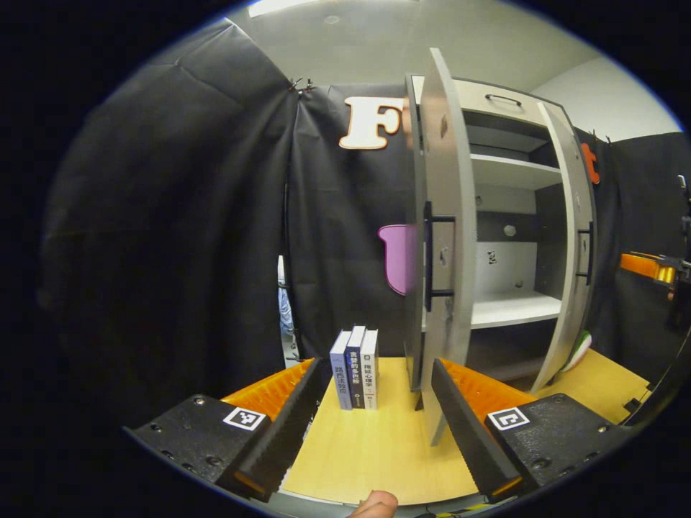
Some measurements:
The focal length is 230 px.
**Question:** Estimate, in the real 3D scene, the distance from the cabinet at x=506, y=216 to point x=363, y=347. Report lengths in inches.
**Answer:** 27.1 inches

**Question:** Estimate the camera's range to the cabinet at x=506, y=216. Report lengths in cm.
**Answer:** 65.3 centimetres

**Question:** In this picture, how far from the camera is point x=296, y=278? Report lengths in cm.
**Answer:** 82.6 centimetres

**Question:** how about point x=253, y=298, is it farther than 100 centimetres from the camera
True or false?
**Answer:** false

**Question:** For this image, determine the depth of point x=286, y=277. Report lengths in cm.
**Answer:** 83.2 centimetres

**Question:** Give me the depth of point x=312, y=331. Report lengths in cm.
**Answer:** 85.9 centimetres

